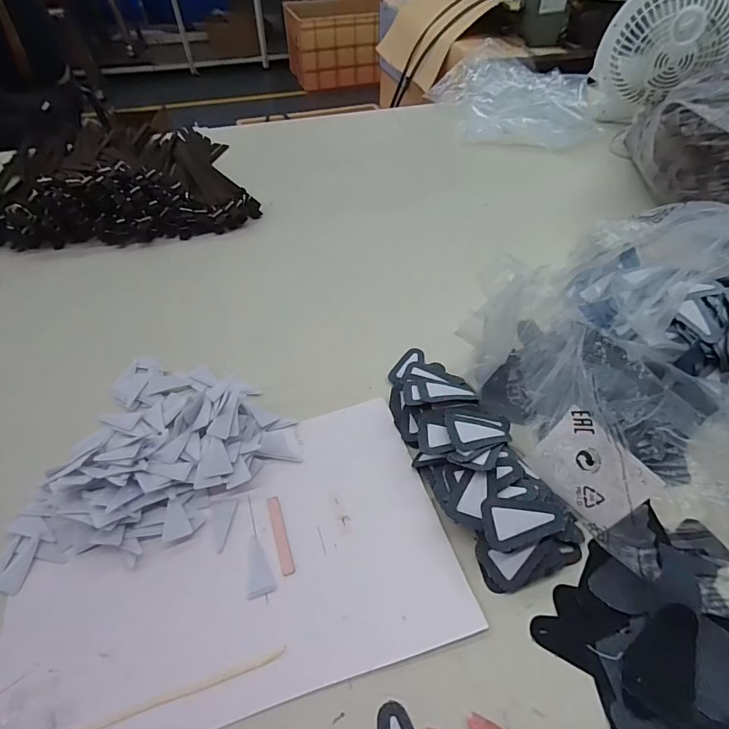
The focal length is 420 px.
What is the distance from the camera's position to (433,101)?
1.096 m

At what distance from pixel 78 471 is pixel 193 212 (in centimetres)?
48.7

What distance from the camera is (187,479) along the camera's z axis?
0.401 meters

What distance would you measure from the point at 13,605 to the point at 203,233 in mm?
576

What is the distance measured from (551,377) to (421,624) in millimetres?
263

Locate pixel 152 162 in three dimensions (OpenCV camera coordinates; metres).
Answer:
(-0.437, -0.416, 0.865)

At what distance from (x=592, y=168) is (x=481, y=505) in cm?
84.5

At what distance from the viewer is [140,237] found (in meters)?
0.700

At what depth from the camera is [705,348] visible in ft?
1.523

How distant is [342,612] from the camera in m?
0.343

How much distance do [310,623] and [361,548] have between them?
0.071m

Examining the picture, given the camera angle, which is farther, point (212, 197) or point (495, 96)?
point (495, 96)

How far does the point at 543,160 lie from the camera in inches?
36.01

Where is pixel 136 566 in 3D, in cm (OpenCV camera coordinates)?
(-19.9, 17.5, 36.5)

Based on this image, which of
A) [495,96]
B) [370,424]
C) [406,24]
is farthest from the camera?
[406,24]

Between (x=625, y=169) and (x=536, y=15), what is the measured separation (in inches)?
25.16

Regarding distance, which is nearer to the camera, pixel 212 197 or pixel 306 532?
pixel 306 532

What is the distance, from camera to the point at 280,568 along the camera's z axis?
365 mm

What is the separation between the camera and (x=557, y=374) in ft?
1.420

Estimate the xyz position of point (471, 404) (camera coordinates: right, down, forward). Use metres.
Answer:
(0.113, 0.042, 0.441)

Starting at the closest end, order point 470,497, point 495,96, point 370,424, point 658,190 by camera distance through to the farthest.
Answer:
point 470,497
point 370,424
point 658,190
point 495,96

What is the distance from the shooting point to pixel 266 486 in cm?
41.6

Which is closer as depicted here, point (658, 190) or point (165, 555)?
point (165, 555)
